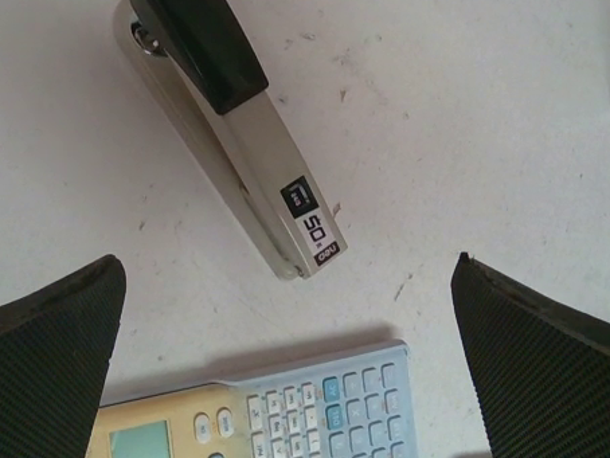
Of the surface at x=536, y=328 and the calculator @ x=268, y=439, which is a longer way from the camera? The calculator @ x=268, y=439 is the more distant one.
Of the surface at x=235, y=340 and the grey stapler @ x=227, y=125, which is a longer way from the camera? The surface at x=235, y=340 is the more distant one.
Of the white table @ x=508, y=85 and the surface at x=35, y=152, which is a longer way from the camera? The white table @ x=508, y=85 is the more distant one.
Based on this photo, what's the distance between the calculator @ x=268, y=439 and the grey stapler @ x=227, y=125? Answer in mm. Around 140 millimeters, point to point.
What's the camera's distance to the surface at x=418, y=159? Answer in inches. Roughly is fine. Looks like 12 inches.
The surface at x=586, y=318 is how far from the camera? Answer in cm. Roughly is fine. I'd estimate 10 centimeters.
